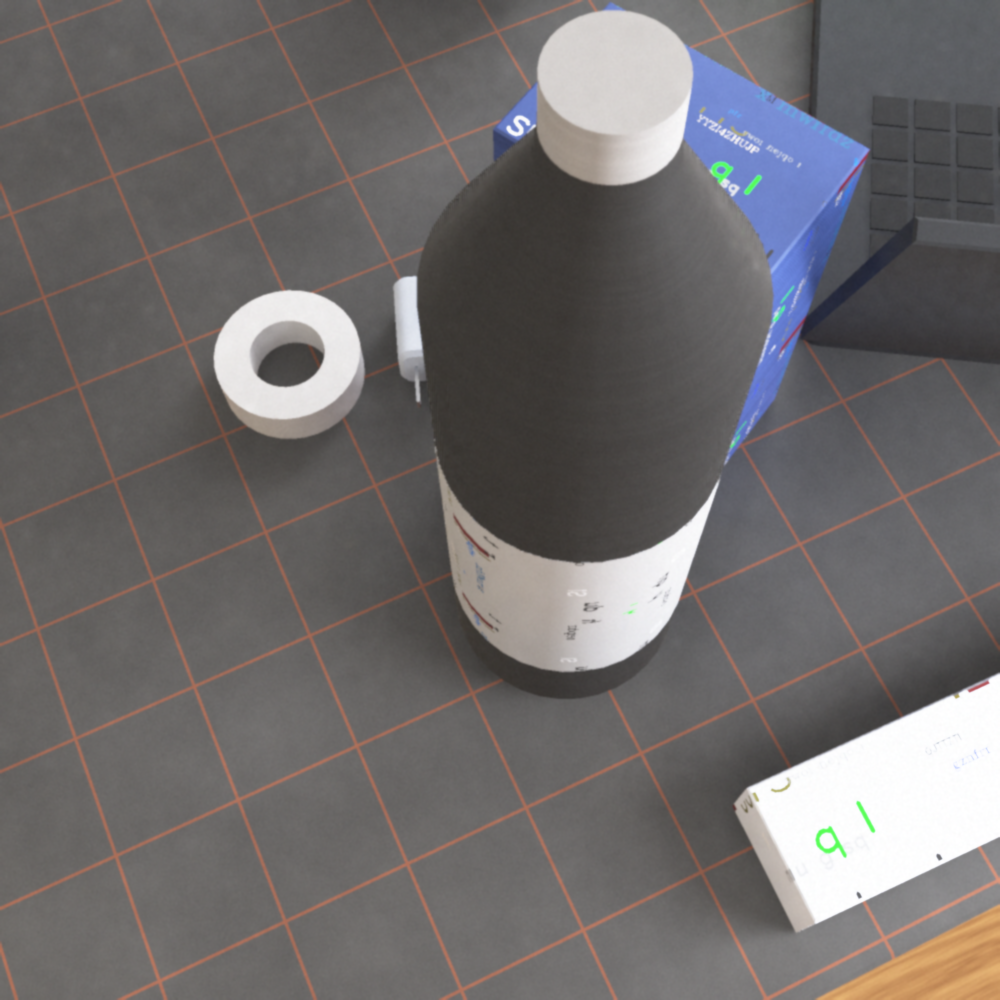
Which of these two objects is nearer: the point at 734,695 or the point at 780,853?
the point at 780,853

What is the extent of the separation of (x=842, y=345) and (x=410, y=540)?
0.204 metres

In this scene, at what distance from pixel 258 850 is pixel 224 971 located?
0.044 metres

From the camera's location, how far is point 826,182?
418 mm

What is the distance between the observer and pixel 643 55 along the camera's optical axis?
26.4cm

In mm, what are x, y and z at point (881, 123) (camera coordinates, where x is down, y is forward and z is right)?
(-172, 621, 174)

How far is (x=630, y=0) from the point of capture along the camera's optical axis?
2.190 feet

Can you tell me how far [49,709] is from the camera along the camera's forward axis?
20.99 inches

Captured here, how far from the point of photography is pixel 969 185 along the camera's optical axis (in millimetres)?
607

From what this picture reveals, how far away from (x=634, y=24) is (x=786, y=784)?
0.300m

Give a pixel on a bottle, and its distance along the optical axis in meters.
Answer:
[587, 362], 0.303 meters

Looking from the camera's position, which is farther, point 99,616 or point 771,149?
point 99,616

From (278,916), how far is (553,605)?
0.567 feet

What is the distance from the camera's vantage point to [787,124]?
0.426m

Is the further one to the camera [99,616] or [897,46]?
[897,46]

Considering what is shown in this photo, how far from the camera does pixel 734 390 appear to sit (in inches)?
12.70

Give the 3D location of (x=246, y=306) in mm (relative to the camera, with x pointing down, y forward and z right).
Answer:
(-83, 581, -108)

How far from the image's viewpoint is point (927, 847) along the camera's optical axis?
47.3 centimetres
